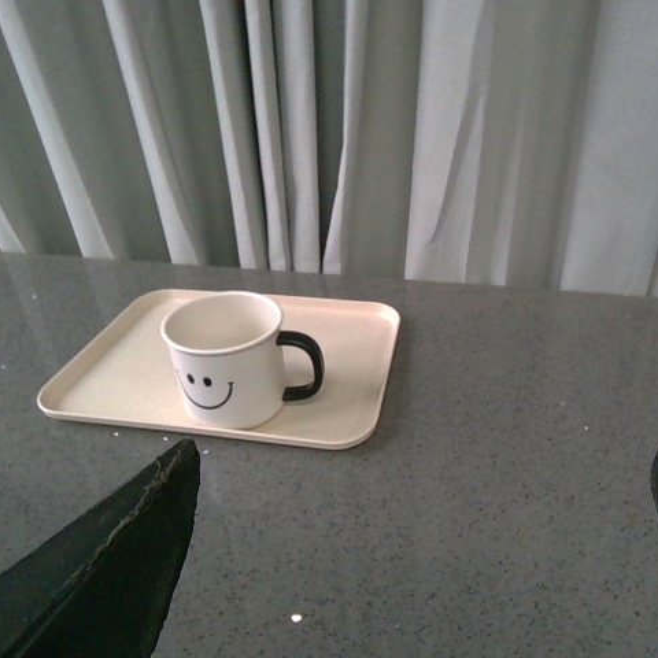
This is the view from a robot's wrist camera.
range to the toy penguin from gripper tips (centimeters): no toy penguin visible
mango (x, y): not in view
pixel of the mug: 224,359
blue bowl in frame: no
